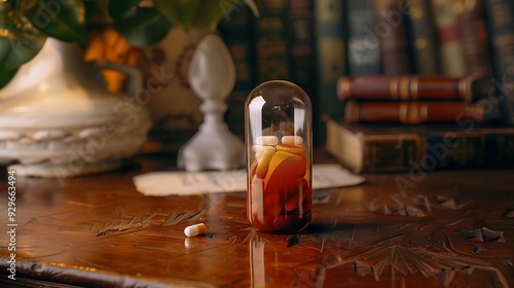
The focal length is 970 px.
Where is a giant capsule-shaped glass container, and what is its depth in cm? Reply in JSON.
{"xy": [279, 157], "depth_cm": 85.7}
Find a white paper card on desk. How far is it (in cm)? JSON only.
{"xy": [229, 181], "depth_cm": 110.5}
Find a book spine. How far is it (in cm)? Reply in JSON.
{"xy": [413, 112], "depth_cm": 119.0}
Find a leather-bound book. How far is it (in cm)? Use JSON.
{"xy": [413, 87], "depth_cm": 118.6}
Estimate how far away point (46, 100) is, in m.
1.131
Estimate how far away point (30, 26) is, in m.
1.064
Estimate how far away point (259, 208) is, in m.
0.864
